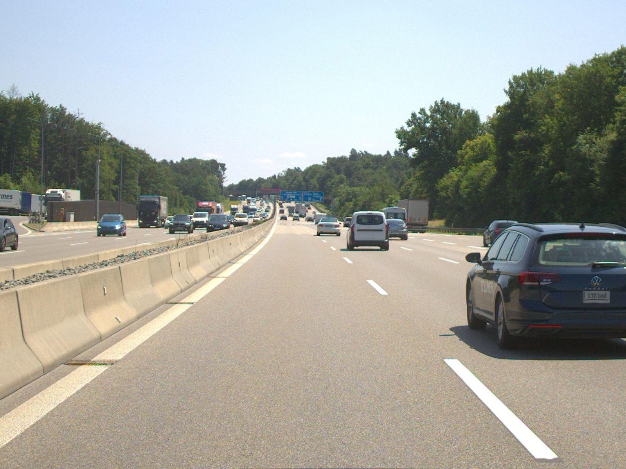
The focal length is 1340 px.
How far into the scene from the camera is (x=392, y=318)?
20.3 meters

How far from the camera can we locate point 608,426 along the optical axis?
981 cm

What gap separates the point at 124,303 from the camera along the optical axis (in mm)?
18453

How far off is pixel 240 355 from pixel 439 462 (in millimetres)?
6726

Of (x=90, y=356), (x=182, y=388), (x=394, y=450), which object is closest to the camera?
(x=394, y=450)

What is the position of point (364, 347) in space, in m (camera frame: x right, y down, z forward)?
(0.61, 1.32, 15.85)

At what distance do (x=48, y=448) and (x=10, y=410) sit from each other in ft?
6.15

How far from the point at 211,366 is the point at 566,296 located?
12.0 ft

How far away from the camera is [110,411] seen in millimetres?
10627

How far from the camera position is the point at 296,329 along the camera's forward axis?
59.7ft

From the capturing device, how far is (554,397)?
11494mm

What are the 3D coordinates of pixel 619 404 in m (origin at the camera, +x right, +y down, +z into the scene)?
(2.53, 1.39, 11.04)

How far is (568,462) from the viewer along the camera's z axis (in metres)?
8.43

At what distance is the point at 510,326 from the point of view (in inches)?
607

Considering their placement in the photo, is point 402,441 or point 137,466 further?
point 402,441

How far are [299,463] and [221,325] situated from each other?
10.6m

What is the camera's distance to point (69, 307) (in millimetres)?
14750

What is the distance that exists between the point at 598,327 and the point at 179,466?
5895mm

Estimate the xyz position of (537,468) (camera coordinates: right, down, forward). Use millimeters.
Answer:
(1366, 1415, 8130)

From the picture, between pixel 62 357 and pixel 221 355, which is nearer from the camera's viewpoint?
pixel 62 357

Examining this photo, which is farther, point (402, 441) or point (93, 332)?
point (93, 332)

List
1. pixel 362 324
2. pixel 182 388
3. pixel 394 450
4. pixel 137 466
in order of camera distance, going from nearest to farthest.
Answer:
pixel 137 466 < pixel 394 450 < pixel 182 388 < pixel 362 324

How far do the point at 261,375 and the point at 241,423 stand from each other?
2.92 m
